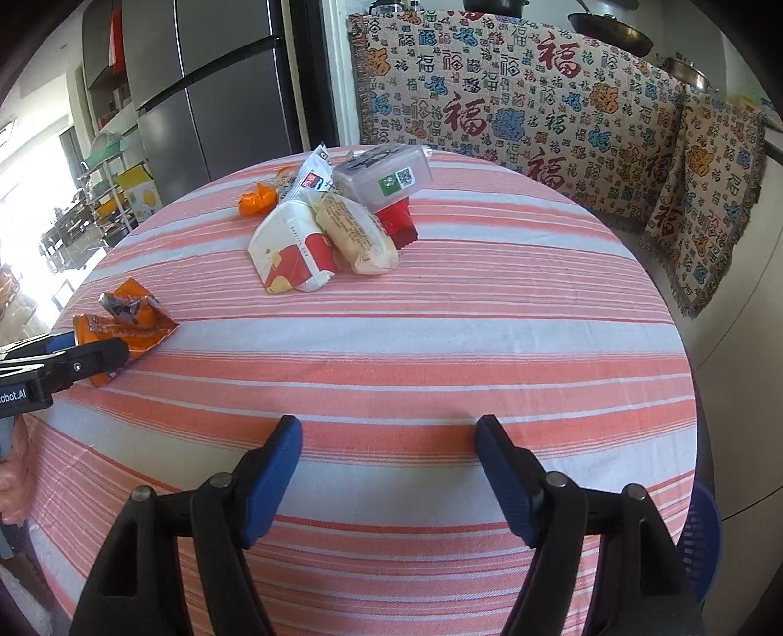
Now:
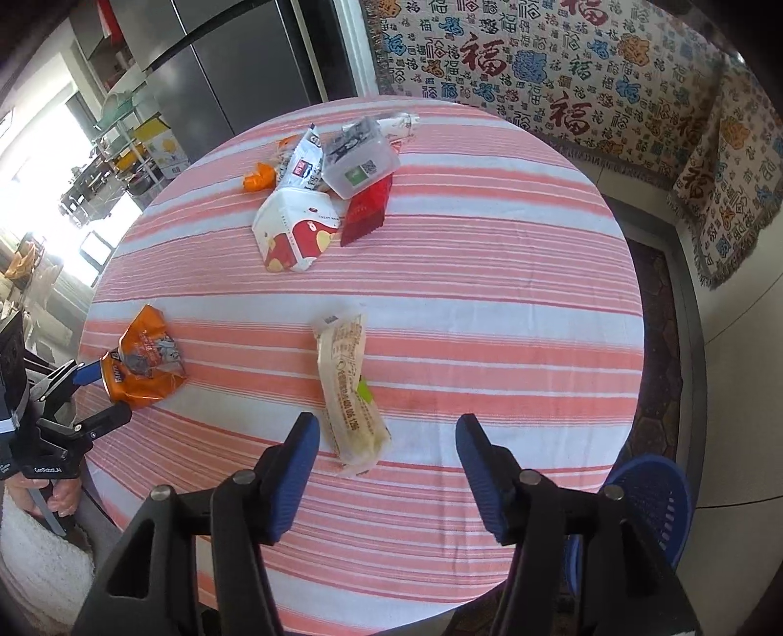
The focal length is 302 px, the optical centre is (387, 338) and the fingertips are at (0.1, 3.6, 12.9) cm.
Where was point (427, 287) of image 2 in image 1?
[474, 307]
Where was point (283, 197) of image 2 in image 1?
[292, 209]
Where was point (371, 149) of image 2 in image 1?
[406, 159]
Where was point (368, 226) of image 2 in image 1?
[394, 244]
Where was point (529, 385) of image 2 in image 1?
[611, 401]
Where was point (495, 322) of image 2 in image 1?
[557, 340]
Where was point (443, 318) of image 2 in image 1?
[502, 339]
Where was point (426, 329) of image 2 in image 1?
[485, 353]
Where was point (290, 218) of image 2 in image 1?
[301, 229]
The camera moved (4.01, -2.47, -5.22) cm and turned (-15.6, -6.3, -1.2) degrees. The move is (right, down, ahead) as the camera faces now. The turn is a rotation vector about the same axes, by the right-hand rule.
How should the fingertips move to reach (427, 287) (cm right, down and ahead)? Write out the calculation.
Same point in image 1: (474, 307)
Lens distortion: small
Without the rotation = (474, 307) rotated by (15.6, 6.3, 1.2) degrees = (521, 218)
Shift in x = 521 - 427 = 94 px
Pixels from centre = 521 - 387 = 134 px
Depth = (focal length * move right - pixels from centre * move ahead) / shift = (302 * 4.01 - 134 * (-5.22)) / 94 = (1211.02 - (-699.48)) / 94 = 1910.5 / 94 = 20.3 cm
Right of the camera = (x - centre x) * depth / focal length = (427 - 387) * 20.3 / 302 = 2.7 cm
Down from the camera = (y - centre y) * depth / focal length = (287 - 338) * 20.3 / 302 = -3.4 cm
From the fingertips = (right, down, depth) - fingertips = (2.7, -3.4, 20.3) - (0.1, 3.6, 12.9) = (2.6, -7.0, 7.4) cm
Would the fingertips close on that exact spot? no
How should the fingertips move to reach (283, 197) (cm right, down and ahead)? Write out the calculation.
Same point in image 1: (292, 209)
Lens distortion: large, but it has little effect on this depth
Without the rotation = (292, 209) rotated by (15.6, 6.3, 1.2) degrees = (318, 100)
Shift in y = 100 - 197 = -97 px
Pixels from centre = 100 - 338 = -238 px
Depth = (focal length * move down - pixels from centre * move ahead) / shift = (302 * (-2.47) - (-238) * (-5.22)) / (-97) = (-745.94 - 1242.36) / (-97) = -1988.3 / (-97) = 20.5 cm
Right of the camera: about -8.0 cm
Down from the camera: about -10.9 cm
From the fingertips = (right, down, depth) - fingertips = (-8.0, -10.9, 20.5) - (0.1, 3.6, 12.9) = (-8.1, -14.5, 7.6) cm
Would the fingertips close on that exact spot? no
